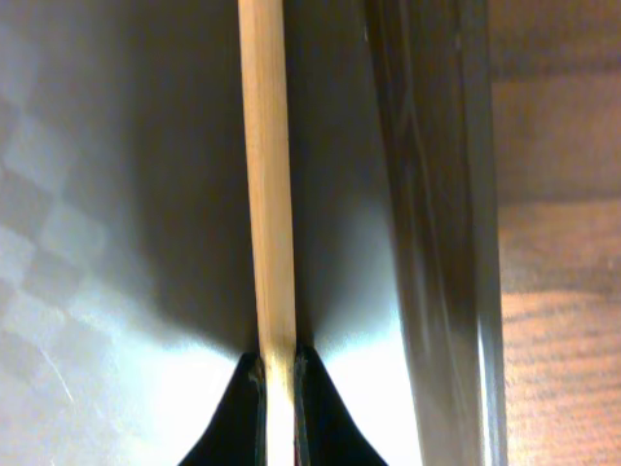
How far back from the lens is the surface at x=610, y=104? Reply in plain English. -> The camera is separated from the surface at x=610, y=104 by 82 millimeters.
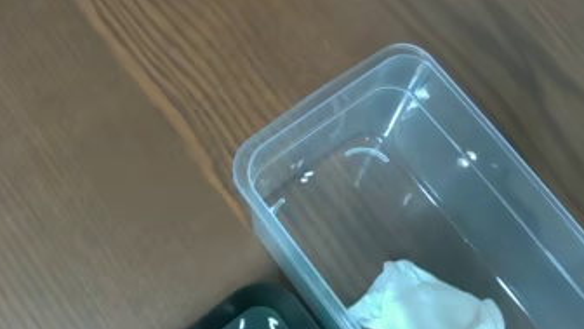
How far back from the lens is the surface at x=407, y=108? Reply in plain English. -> The camera is separated from the surface at x=407, y=108 by 385 millimeters.
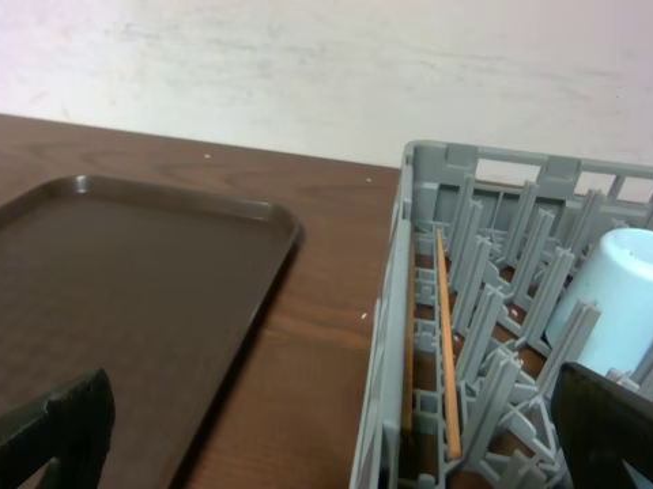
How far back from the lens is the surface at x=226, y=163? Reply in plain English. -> The camera is separated from the surface at x=226, y=163 by 596 millimeters.
